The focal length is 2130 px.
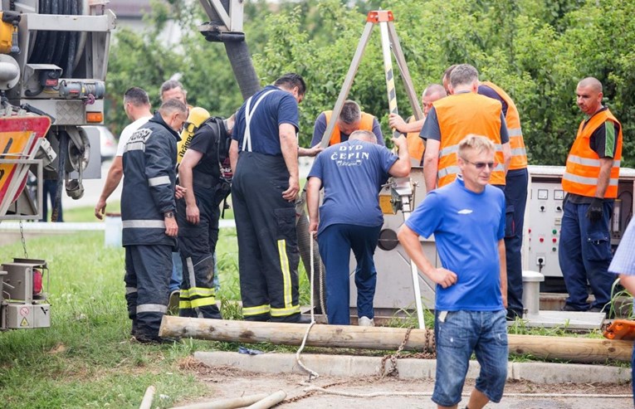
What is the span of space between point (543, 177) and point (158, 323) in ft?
16.5

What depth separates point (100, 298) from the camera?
20594mm

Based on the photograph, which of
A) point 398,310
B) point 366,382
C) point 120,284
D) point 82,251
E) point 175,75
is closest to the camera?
point 366,382

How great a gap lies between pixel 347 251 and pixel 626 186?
441 cm

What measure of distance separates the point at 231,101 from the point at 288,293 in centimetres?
2628

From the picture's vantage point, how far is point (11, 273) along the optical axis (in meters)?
14.5

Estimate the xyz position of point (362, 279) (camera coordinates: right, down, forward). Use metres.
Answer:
(0.35, 0.58, 16.47)

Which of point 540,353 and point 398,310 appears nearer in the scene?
point 540,353

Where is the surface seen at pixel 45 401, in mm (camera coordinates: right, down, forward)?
(-1710, 1240, 13352)

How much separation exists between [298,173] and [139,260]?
140cm

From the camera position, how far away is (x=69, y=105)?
15.3 metres

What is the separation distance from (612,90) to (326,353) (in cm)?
715

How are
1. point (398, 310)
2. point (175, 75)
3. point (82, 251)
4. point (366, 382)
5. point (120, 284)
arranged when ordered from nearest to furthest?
point (366, 382), point (398, 310), point (120, 284), point (82, 251), point (175, 75)

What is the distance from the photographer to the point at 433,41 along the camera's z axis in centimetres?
2378

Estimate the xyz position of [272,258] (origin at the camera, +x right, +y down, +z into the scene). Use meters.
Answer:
(-0.34, 0.41, 16.25)

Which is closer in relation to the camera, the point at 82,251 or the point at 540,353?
the point at 540,353

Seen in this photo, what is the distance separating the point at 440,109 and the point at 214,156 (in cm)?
254

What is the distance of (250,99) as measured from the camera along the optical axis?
54.4 ft

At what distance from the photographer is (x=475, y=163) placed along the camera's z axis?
1110cm

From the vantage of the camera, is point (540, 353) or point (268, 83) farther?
point (268, 83)

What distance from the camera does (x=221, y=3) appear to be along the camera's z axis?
17.8 metres

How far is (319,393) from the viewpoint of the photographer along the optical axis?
13.9 metres

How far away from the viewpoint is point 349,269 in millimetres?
16156
